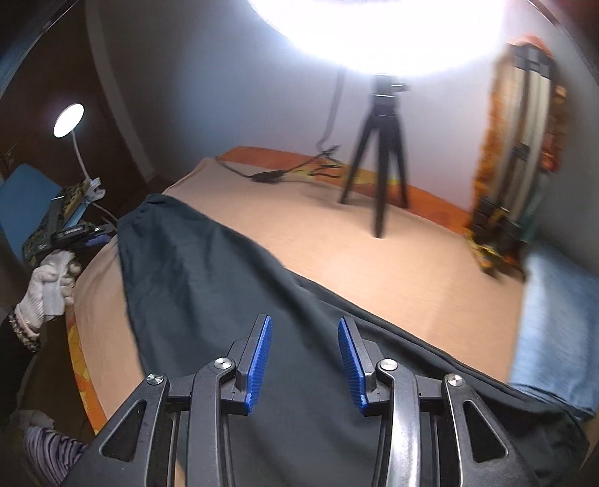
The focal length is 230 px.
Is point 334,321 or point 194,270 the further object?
point 194,270

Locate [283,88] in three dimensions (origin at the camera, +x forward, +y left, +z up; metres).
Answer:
(0.364, 0.033, 0.323)

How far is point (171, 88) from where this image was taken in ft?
1.757

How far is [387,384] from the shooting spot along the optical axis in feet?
0.219

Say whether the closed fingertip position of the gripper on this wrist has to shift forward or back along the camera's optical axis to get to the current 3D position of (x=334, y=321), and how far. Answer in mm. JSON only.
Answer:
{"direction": "forward", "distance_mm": 98}

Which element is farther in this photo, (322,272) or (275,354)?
(322,272)

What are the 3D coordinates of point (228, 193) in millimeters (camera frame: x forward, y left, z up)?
(421, 138, 120)

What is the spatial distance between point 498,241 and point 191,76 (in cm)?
78.0

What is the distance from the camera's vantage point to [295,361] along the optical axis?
0.212 metres

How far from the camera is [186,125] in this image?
64.9cm

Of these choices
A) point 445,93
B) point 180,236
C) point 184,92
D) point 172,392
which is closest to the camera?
point 172,392

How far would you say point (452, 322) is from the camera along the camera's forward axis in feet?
0.680

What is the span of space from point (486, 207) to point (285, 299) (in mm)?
284

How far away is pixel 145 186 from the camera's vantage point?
3.780ft

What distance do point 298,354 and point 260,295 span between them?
83mm

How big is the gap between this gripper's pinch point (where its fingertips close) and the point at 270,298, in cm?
13.5

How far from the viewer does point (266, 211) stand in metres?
0.367

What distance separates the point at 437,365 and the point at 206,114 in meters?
0.758

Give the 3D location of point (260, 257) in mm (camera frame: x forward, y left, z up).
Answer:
(286, 49, -2)

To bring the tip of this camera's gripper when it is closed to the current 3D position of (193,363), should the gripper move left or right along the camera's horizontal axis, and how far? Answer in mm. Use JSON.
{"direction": "left", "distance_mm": 115}

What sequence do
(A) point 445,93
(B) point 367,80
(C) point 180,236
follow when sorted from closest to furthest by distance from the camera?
(A) point 445,93 < (B) point 367,80 < (C) point 180,236

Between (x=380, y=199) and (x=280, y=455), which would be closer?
(x=280, y=455)

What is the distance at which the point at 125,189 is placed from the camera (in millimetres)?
1114

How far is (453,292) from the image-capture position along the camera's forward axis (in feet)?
0.748

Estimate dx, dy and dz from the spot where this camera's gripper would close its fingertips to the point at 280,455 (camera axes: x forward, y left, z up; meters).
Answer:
(0.019, 0.018, -0.140)

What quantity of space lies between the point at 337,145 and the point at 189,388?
1.425 ft

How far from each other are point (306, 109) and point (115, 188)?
4.415 feet
